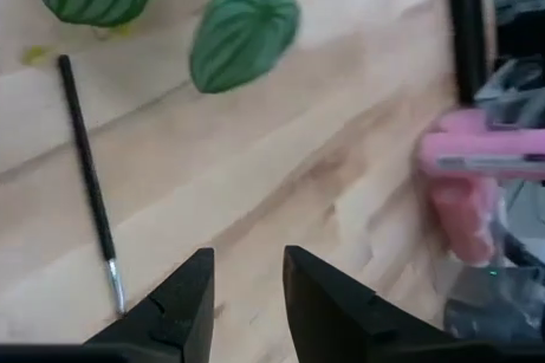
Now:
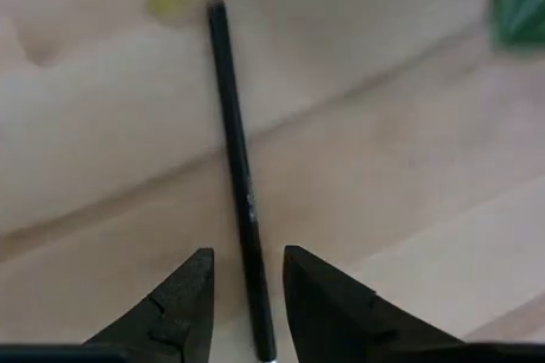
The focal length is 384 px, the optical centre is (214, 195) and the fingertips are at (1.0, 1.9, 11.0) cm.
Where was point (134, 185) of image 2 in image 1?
[21, 162]
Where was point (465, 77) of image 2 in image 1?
[198, 100]
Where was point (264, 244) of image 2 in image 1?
[105, 196]
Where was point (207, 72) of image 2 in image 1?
[61, 96]
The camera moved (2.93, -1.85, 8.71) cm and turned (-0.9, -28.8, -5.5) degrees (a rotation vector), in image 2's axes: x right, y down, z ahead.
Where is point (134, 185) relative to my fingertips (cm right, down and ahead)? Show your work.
Same point in image 1: (21, 162)
Lens distortion: small
With the camera's turn undone = (21, 162) rotated by (0.9, 28.8, 5.5) degrees = (232, 152)
Shift in x = 232 - 134 = 98 px
Pixels from centre = 232 - 214 = 18 px
Depth = (focal length · move right - pixels from centre · move ahead) / shift = (384 · 2.93 - 18 · 8.71) / 98 = (1125.12 - 156.78) / 98 = 968.34 / 98 = 9.9 cm
Right of the camera = (x - centre x) · depth / focal length = (134 - 214) · 9.9 / 384 = -2.1 cm
Down from the camera = (y - centre y) · depth / focal length = (185 - 195) · 9.9 / 384 = -0.3 cm
From the fingertips = (right, down, depth) - fingertips = (-2.1, -0.3, 9.9) - (1.0, 1.9, 11.0) = (-3.1, -2.2, -1.1) cm
If I closed now, would that point be between the fingertips? no
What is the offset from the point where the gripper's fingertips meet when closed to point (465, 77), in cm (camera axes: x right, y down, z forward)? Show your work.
Same point in image 1: (198, 100)
Lens distortion: small
With the camera's turn undone = (198, 100) rotated by (0.9, 28.8, 5.5) degrees = (416, 90)
Shift in x = 416 - 465 = -49 px
Pixels from centre = 416 - 214 = 202 px
Depth = (focal length · move right - pixels from centre · move ahead) / shift = (384 · 2.93 - 202 · 8.71) / (-49) = (1125.12 - 1759.42) / (-49) = -634.3 / (-49) = 12.9 cm
Right of the camera = (x - centre x) · depth / focal length = (465 - 214) · 12.9 / 384 = 8.4 cm
Down from the camera = (y - centre y) · depth / focal length = (77 - 195) · 12.9 / 384 = -4.0 cm
From the fingertips = (right, down, depth) - fingertips = (8.4, -4.0, 12.9) - (1.0, 1.9, 11.0) = (7.4, -5.9, 1.9) cm
If I closed now, would that point be between the fingertips? no
